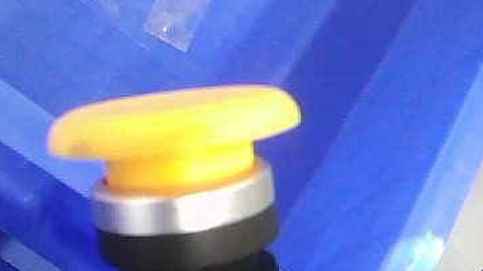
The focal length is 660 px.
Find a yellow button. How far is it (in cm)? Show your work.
Position in the image: (175, 141)
Edge pixels: (64, 156), (290, 128)
Size in the image = sqrt((290 - 64)^2 + (156 - 128)^2) = 228 px
Real size: about 3.6 cm
Distance from the camera = focal length * real size / size in the image = 660 * 3.6 / 228 = 10.4 cm
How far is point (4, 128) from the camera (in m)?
0.181
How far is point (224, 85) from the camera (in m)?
0.403
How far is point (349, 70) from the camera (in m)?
0.431
